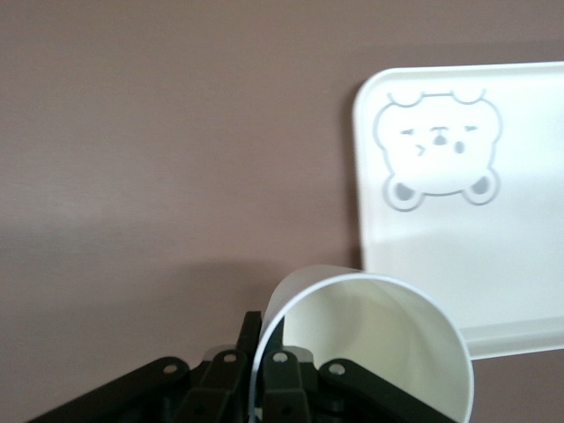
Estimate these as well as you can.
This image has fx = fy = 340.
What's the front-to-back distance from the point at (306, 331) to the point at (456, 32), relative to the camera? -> 6.2cm
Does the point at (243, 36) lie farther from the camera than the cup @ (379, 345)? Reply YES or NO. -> YES
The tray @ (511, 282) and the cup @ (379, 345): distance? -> 15.6cm
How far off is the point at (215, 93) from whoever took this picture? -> 24.6cm
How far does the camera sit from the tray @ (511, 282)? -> 27.1cm
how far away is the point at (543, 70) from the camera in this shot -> 26.2cm
